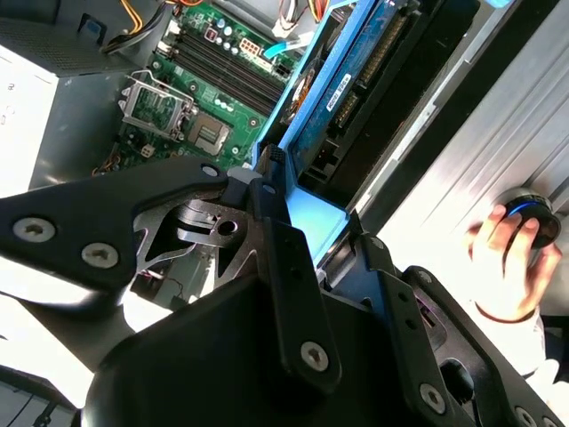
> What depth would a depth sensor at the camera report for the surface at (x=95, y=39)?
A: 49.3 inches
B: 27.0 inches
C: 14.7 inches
C
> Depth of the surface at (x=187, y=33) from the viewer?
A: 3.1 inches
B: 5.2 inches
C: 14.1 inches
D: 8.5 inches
C
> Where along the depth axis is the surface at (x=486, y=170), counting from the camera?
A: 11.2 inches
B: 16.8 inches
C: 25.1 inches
B
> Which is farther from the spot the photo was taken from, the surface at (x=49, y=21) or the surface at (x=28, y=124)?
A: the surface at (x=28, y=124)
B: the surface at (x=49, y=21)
B
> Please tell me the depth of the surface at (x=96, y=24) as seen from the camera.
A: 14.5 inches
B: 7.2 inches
A
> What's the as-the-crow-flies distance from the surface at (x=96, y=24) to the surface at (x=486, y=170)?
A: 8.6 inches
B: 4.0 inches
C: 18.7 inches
C
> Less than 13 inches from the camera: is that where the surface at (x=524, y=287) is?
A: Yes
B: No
B
